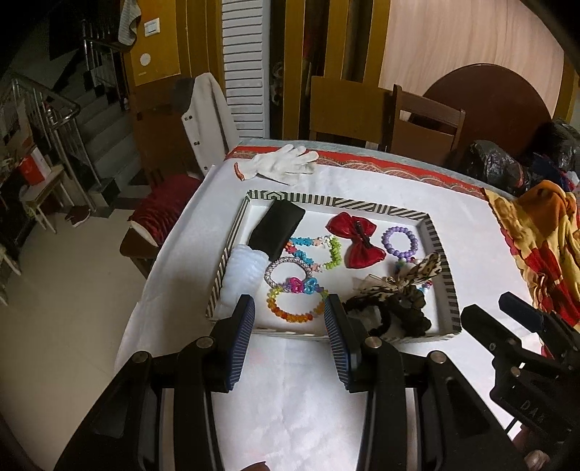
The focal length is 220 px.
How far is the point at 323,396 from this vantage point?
208 mm

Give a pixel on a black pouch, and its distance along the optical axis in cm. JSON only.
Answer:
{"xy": [277, 228], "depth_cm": 32.4}

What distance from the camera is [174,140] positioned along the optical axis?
32.57 inches

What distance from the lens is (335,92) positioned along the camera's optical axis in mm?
780

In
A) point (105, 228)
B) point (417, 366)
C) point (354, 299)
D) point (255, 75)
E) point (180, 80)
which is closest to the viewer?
point (417, 366)

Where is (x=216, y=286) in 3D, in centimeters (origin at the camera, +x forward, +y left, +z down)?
(25.9, 9.1, 5.2)

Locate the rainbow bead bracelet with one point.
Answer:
(295,303)

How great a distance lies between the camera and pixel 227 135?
863 millimetres

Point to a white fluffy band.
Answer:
(241, 277)

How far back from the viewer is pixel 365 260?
31.4 centimetres

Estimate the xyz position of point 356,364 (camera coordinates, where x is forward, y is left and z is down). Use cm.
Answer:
(7.0, -2.4, 4.4)

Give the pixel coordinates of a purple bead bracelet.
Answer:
[401,241]

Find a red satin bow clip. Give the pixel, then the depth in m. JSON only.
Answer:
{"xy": [357, 241], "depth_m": 0.340}

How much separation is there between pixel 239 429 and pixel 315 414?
0.288 feet

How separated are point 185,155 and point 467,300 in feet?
3.663

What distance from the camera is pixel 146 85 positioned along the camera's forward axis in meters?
0.672

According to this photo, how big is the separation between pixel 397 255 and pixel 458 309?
0.448 ft

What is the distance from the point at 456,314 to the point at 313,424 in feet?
0.769

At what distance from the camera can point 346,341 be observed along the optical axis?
0.080 m

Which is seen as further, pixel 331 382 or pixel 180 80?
pixel 180 80

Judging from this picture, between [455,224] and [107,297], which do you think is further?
[107,297]

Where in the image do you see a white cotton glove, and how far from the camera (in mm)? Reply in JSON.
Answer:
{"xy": [286, 163], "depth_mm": 475}

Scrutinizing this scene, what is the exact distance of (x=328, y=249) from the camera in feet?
1.113
